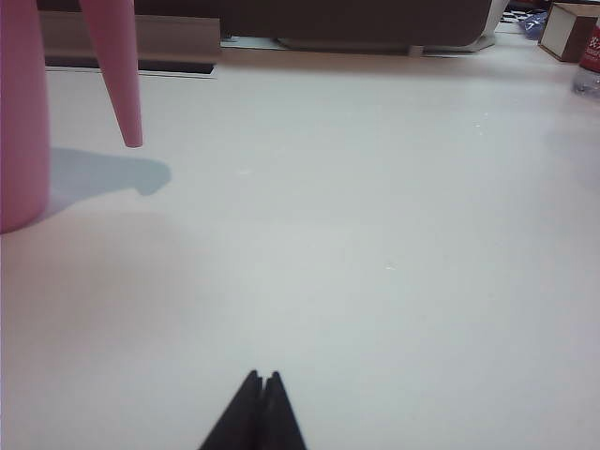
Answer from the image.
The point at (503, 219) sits 0.359 m from the camera.
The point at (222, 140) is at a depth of 0.455 m.
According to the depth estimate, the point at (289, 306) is 0.273 m from the camera.
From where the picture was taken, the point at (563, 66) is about 0.727 m away.
